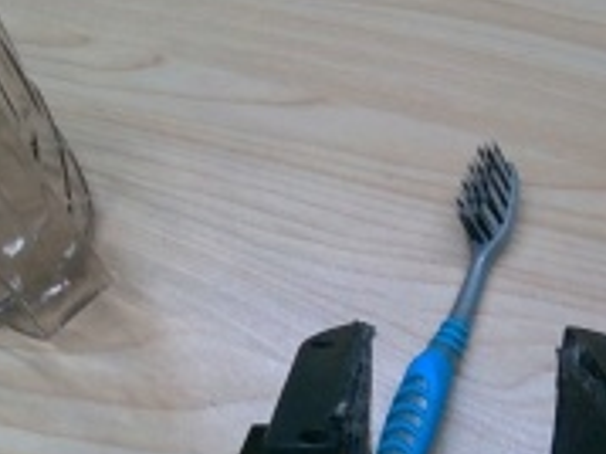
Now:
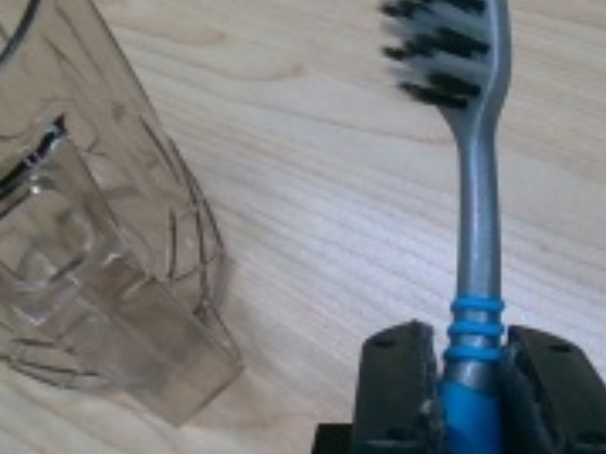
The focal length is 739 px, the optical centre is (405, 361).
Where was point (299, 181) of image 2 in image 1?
[162, 144]
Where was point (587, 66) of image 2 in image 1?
[415, 38]
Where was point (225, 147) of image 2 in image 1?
[90, 124]
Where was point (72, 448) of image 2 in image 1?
out of view
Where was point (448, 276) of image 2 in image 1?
[304, 205]
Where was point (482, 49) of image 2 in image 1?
moved
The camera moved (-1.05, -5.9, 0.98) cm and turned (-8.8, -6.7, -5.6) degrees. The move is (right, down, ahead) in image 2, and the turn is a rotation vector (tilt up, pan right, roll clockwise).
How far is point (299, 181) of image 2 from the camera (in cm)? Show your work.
In image 1: (162, 144)
Lens distortion: small
Corrected for the turn = (162, 144) rotated by (8.8, 6.7, 5.6) degrees = (271, 3)
Parallax in y = 3 − 181 = -178 px
Pixels from centre = 3 − 361 = -358 px
Depth = (focal length × move down − pixels from centre × move ahead) ÷ parallax = (739 × (-5.9) − (-358) × 0.98) ÷ (-178) = (-4360.1 − (-350.84)) ÷ (-178) = -4009.26 ÷ (-178) = 22.5 cm
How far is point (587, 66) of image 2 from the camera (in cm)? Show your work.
In image 1: (415, 38)
Lens distortion: small
Corrected for the turn = (415, 38) rotated by (8.8, 6.7, 5.6) degrees = (547, -106)
Parallax in y = -106 − 66 = -172 px
Pixels from centre = -106 − 361 = -467 px
Depth = (focal length × move down − pixels from centre × move ahead) ÷ parallax = (739 × (-5.9) − (-467) × 0.98) ÷ (-172) = (-4360.1 − (-457.66)) ÷ (-172) = -3902.44 ÷ (-172) = 22.7 cm
